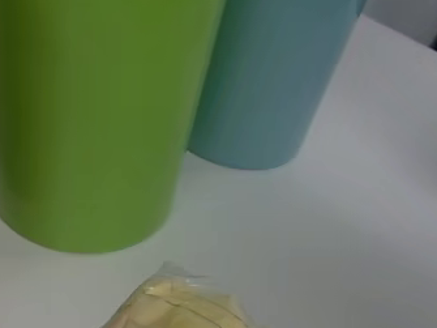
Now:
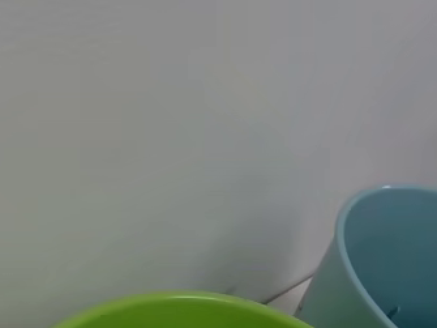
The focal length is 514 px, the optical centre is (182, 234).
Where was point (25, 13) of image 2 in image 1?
out of view
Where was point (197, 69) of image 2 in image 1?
out of view
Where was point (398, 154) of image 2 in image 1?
out of view
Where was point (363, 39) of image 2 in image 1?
out of view
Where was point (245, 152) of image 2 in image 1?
out of view
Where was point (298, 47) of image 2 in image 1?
out of view
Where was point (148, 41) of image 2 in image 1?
out of view
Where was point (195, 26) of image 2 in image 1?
out of view
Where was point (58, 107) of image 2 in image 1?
out of view
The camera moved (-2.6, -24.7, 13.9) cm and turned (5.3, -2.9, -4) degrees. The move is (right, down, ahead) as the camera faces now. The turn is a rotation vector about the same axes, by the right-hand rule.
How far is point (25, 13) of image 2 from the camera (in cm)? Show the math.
Same point in image 1: out of view, so can't triangulate
Estimated depth ≈ 19.8 cm
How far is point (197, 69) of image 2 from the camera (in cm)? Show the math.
Same point in image 1: out of view, so can't triangulate
Estimated depth ≈ 27.6 cm
